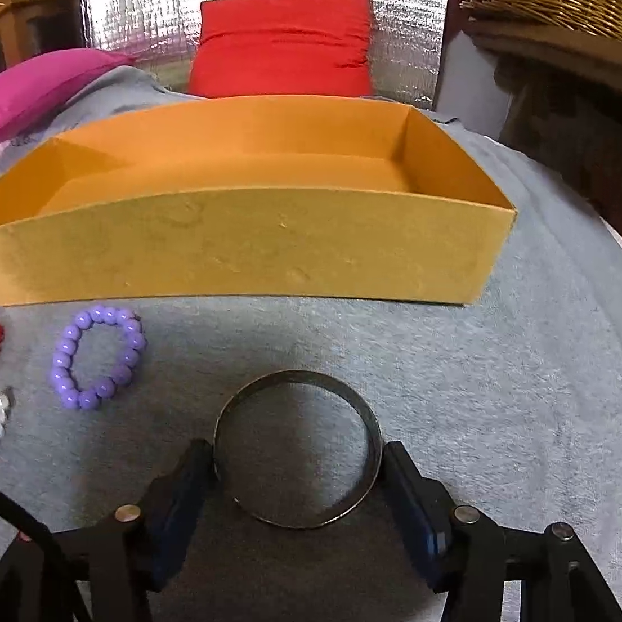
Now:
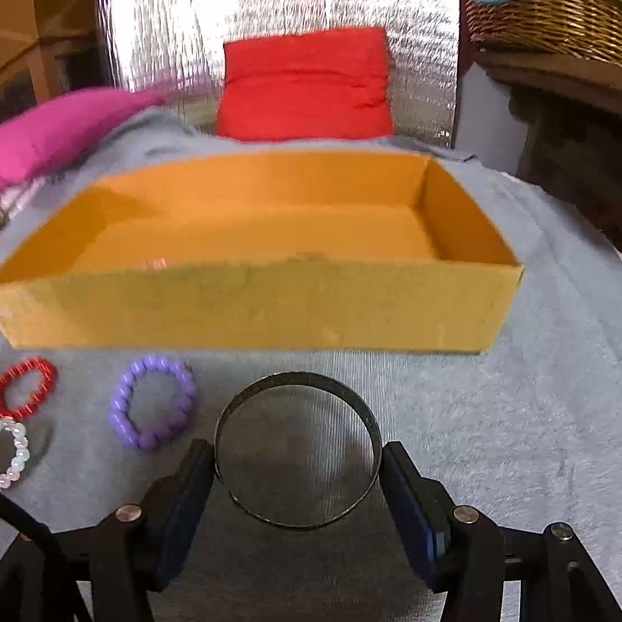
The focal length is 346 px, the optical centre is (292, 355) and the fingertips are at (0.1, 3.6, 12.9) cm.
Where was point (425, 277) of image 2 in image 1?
[405, 214]
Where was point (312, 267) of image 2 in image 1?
[277, 198]
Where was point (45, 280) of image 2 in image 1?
out of view
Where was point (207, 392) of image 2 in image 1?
[157, 345]
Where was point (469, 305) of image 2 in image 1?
[455, 249]
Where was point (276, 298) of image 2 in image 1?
[234, 235]
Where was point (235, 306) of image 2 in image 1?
[188, 247]
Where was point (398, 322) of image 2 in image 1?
[373, 265]
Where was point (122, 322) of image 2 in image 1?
[68, 272]
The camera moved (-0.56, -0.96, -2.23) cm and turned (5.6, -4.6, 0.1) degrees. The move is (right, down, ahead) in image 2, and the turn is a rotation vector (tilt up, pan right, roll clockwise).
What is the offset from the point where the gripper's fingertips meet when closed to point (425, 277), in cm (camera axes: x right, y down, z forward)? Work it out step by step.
Match in image 1: (405, 214)
Lens distortion: too large to triangulate
Depth ≈ 15.1 cm
Right of the camera ≈ 6.2 cm
Down from the camera ≈ -3.7 cm
From the fingertips = (right, down, depth) - fingertips = (6.2, -3.7, 15.1) - (0.1, 3.6, 12.9) = (6.1, -7.3, 2.2) cm
Is that point where the fingertips would close? no
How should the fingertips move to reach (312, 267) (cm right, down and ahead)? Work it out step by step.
Match in image 1: (277, 198)
Lens distortion: too large to triangulate
Depth ≈ 15.4 cm
Right of the camera = (x - centre x) · depth / focal length = (312 - 292) · 15.4 / 346 = 0.9 cm
Down from the camera = (y - centre y) · depth / focal length = (267 - 355) · 15.4 / 346 = -3.9 cm
From the fingertips = (right, down, depth) - fingertips = (0.9, -3.9, 15.4) - (0.1, 3.6, 12.9) = (0.8, -7.5, 2.5) cm
Is that point where the fingertips would close? no
